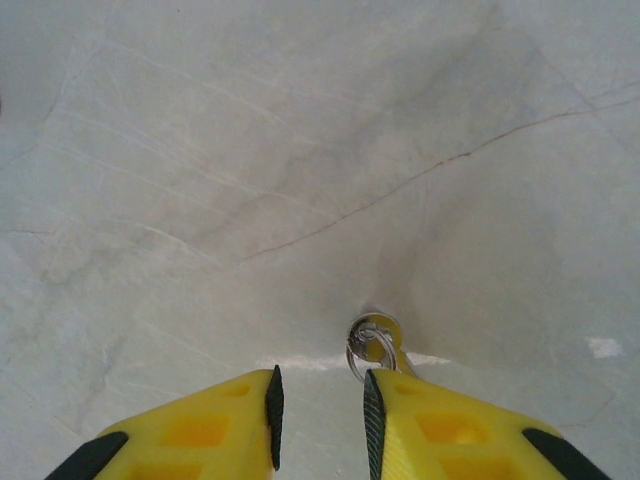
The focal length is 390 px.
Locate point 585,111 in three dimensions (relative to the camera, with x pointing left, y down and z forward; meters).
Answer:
(-0.051, -0.024, 0.073)

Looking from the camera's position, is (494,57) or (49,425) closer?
(494,57)

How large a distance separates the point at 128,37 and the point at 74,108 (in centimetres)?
2.8

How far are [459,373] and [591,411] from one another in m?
0.030

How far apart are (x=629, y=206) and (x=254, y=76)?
0.272 feet

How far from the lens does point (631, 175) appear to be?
2.93 inches

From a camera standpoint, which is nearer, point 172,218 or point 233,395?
point 233,395

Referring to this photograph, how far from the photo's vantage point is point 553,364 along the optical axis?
91 millimetres

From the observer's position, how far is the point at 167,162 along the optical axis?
4.14 inches

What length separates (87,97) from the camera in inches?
4.18

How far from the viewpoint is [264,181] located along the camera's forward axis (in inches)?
3.87

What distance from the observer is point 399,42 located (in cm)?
7.9

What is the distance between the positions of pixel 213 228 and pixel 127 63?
0.154 feet

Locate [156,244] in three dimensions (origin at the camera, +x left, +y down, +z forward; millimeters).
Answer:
(47, 1, 116)

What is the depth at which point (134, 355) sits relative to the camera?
13.5 cm

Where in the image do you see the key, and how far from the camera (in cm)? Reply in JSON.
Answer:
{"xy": [376, 338], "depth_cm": 10.3}

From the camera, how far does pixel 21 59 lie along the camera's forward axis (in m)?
0.109

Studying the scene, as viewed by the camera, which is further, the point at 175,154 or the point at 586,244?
the point at 175,154
